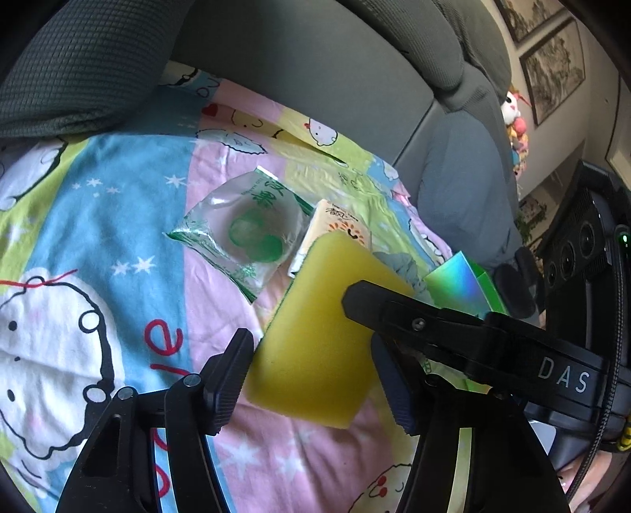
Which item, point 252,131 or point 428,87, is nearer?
point 252,131

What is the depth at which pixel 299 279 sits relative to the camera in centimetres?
10.7

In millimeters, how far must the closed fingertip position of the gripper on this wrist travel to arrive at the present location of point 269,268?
43

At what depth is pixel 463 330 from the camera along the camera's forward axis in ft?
0.194

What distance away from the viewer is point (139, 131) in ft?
0.582

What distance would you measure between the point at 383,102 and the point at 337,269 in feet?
1.685

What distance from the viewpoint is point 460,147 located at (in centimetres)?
45.3

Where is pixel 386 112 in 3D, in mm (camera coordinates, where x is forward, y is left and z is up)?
(453, -167, 358)

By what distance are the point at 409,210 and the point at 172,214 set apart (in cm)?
58.6

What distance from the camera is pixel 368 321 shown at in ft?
0.313

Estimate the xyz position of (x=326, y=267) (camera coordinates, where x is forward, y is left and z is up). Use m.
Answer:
(0.106, -0.006, 0.001)

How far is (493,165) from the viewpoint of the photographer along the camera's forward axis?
1.529 feet

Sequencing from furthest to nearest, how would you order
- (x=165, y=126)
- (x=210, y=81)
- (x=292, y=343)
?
(x=210, y=81) > (x=165, y=126) > (x=292, y=343)

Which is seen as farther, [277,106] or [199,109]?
[277,106]

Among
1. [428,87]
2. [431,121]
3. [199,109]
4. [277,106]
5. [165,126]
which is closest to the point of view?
[165,126]

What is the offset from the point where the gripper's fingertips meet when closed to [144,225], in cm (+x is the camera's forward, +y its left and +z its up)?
(0.7, 11.6, 6.5)

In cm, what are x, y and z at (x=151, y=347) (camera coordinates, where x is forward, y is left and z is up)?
(10.1, 8.3, -4.0)

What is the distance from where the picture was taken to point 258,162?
0.262 meters

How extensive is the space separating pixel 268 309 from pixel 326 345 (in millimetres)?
65

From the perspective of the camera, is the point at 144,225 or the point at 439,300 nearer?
the point at 144,225

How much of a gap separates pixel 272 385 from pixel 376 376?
0.055m

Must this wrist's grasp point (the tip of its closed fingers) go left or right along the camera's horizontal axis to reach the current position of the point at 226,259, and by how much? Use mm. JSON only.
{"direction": "left", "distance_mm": 46}

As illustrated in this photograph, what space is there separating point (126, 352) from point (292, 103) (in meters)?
0.444

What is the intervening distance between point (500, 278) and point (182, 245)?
1.580 meters

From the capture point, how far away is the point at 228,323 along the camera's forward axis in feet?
0.449

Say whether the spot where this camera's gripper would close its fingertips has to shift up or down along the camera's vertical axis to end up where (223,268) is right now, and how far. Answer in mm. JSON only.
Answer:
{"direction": "up", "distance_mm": 35}

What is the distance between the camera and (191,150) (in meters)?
0.205
